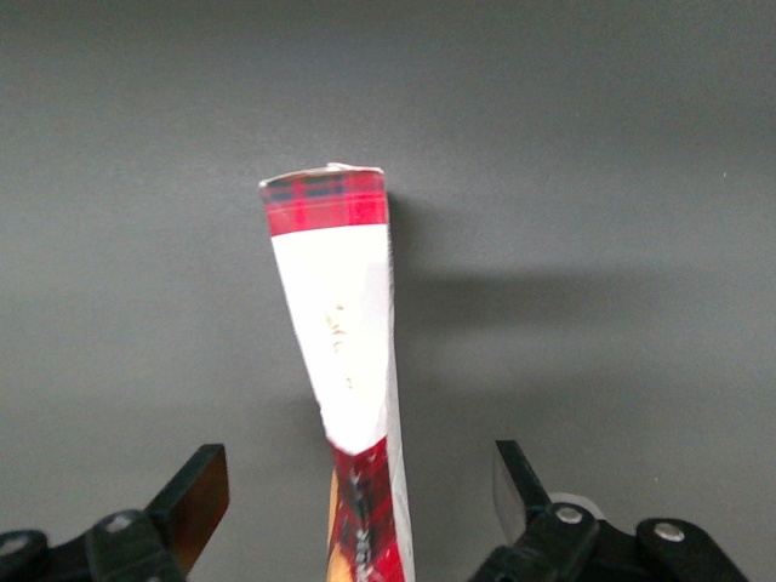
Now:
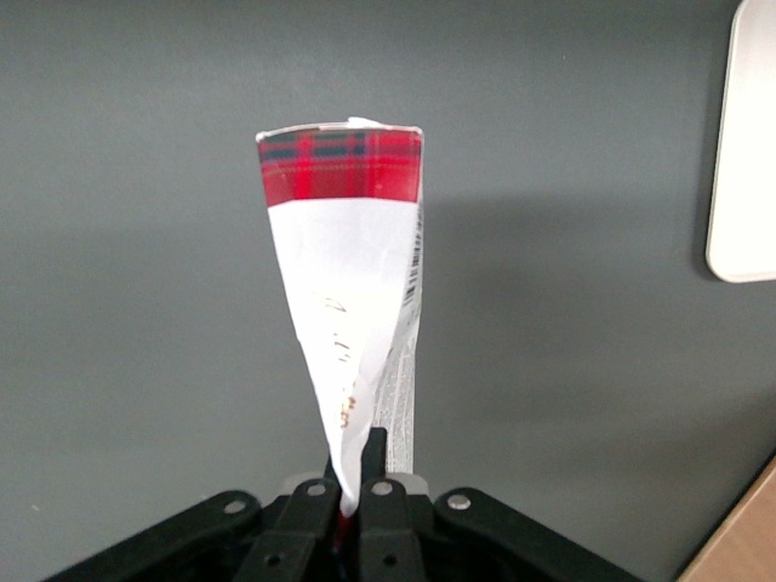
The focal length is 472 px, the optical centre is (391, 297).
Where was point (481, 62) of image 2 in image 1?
[586, 180]
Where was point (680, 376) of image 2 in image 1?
out of view
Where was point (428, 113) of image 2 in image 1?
[494, 258]
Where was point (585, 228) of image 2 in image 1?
[758, 452]
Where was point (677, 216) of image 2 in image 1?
out of view
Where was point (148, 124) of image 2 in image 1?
[24, 259]
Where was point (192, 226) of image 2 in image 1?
[85, 423]
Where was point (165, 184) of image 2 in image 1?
[45, 355]
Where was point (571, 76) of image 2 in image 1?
[736, 207]
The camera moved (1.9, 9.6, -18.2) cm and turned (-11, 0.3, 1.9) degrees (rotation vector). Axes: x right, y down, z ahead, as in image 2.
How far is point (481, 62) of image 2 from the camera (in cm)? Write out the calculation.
In image 1: (586, 180)
Lens distortion: small
With the camera's turn undone = (586, 180) rotated by (11, -0.3, -1.9) degrees = (591, 71)
Parallax in x = 591 - 481 = 110 px
Pixels from centre = 591 - 391 = 200 px
Depth = (focal length * move right - pixels from centre * move ahead) / parallax = (472 * 1.9 - 200 * (-18.2)) / 110 = (896.8 - (-3640)) / 110 = 4536.8 / 110 = 41.2 cm
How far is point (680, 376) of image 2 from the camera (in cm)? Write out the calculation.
In image 1: out of view, so can't triangulate
Depth by eye ~ 51.1 cm
